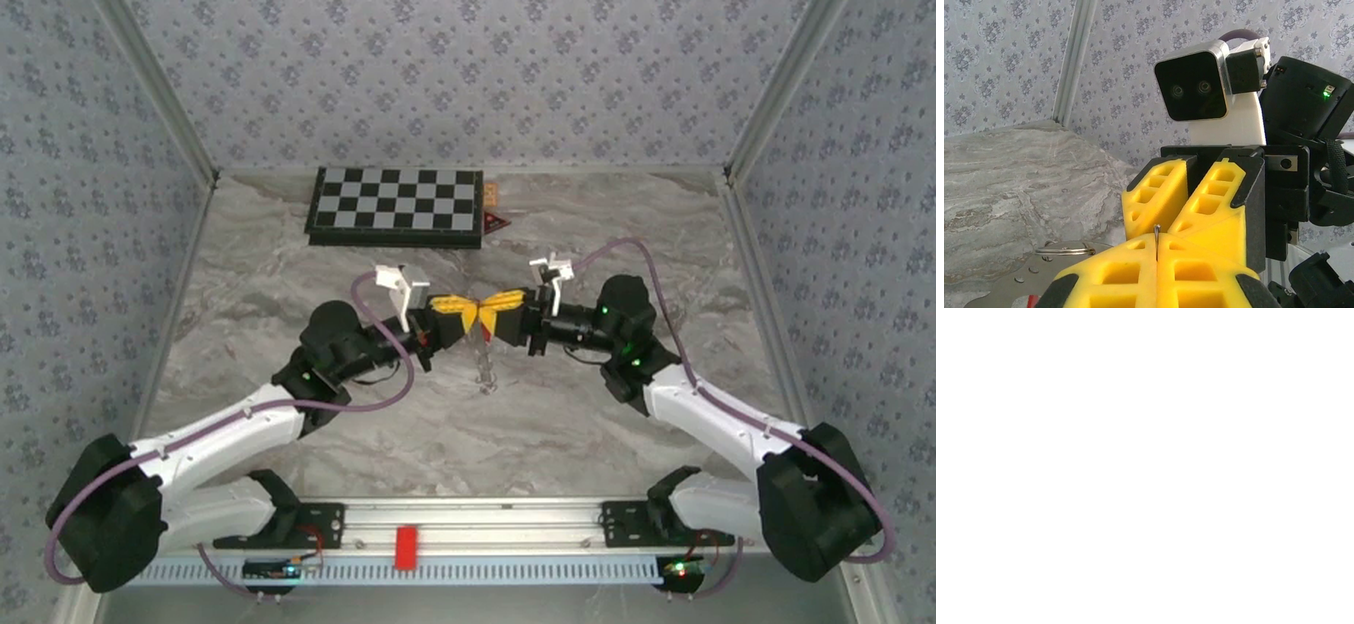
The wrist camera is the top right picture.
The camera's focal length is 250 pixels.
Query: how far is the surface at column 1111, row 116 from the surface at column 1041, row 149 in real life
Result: 25.6 cm
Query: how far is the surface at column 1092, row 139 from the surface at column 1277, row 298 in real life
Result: 67.6 cm
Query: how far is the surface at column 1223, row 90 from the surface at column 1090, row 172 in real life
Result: 51.9 cm
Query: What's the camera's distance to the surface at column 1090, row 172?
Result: 62.0 cm
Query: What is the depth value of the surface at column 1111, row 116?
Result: 80.9 cm
